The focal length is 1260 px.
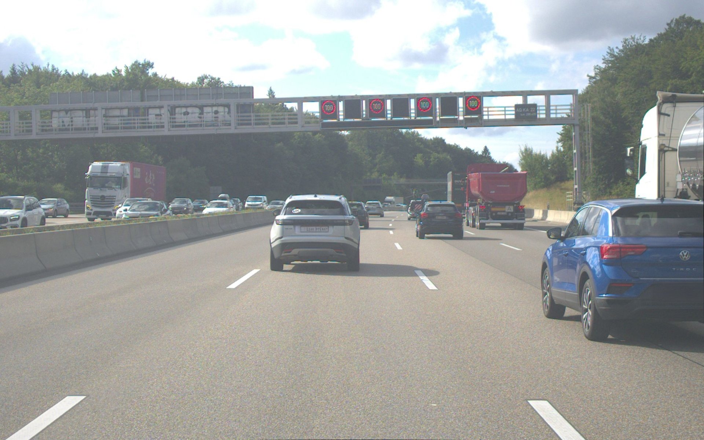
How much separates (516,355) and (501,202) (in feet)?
175

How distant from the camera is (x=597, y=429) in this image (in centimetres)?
850

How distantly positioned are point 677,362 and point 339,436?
4.88 metres

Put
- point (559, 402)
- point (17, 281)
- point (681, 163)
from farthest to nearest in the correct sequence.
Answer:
point (681, 163) → point (17, 281) → point (559, 402)

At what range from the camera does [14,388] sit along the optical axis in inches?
401

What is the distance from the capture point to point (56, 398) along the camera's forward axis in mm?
9605

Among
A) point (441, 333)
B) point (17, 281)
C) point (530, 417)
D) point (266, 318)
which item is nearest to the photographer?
point (530, 417)

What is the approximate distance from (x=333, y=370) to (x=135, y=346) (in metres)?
2.68

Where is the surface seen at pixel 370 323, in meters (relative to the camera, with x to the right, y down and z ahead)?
(0.26, 1.33, 15.65)

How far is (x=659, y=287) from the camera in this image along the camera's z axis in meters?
11.8

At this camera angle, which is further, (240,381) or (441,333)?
(441,333)

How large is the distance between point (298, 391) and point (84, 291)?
36.9ft

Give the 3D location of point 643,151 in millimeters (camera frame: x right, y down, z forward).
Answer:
(6484, -1411, 27722)

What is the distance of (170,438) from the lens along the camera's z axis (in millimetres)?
8144

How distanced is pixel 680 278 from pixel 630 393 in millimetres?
2043

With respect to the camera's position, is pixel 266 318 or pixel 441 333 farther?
pixel 266 318

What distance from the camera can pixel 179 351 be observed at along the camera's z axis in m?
12.6

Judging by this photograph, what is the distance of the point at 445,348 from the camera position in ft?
42.6

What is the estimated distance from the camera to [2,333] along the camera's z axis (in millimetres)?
14124

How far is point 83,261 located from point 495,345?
1659 centimetres

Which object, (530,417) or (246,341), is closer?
(530,417)

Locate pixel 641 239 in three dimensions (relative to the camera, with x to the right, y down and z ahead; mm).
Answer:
(2779, 231, 11963)

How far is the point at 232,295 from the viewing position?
65.0ft
